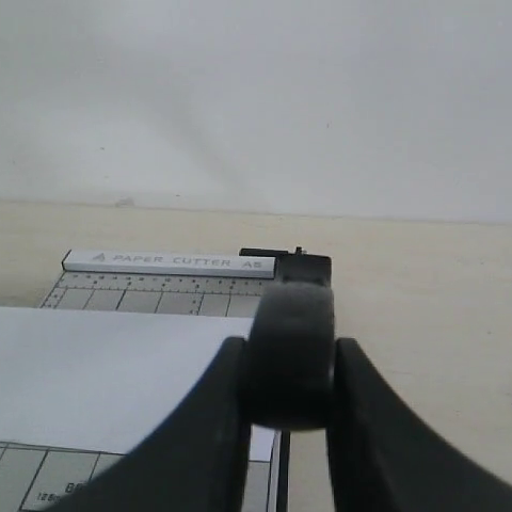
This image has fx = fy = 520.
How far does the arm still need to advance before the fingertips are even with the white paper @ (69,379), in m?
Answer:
Approx. 0.168 m.
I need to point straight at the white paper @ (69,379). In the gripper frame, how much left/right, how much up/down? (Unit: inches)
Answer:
Move 5.1 in to the left and 4.8 in down.
